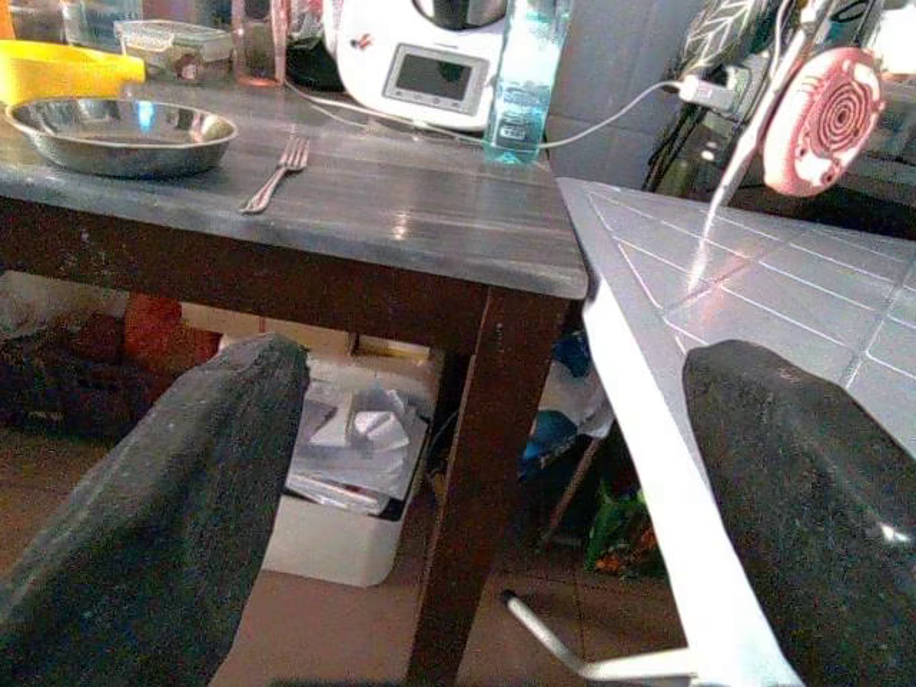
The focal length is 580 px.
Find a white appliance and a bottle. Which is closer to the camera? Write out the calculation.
White appliance: pixel (408, 67), depth ≈ 74.0 cm
Bottle: pixel (536, 22), depth ≈ 61.4 cm
Comparison: 61.4 < 74.0
Closer to the camera: bottle
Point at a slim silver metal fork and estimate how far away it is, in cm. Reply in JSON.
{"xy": [294, 158], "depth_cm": 53.7}
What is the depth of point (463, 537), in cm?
57.0
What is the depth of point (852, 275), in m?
0.532
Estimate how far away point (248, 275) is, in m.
0.439
